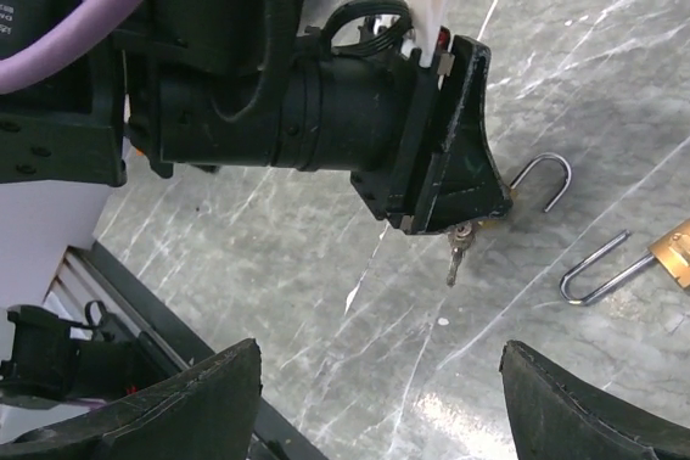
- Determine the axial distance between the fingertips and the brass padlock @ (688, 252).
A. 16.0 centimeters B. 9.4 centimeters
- B
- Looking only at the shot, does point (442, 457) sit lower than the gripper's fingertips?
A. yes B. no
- A
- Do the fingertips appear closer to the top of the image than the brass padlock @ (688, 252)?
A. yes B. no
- B
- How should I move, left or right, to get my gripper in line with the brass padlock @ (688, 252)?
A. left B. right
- B
